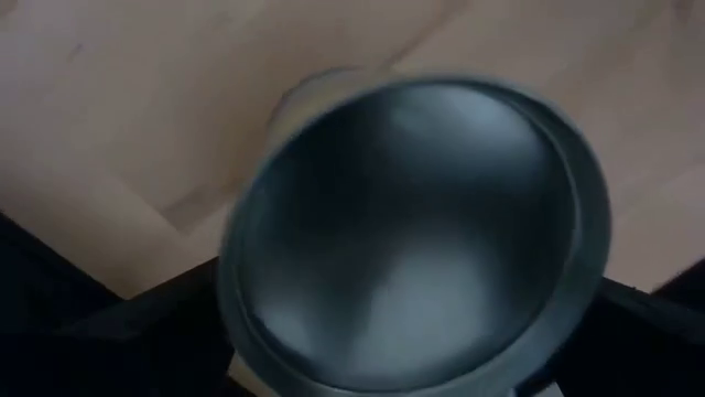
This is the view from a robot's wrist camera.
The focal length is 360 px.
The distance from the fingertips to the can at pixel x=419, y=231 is 4 centimetres.
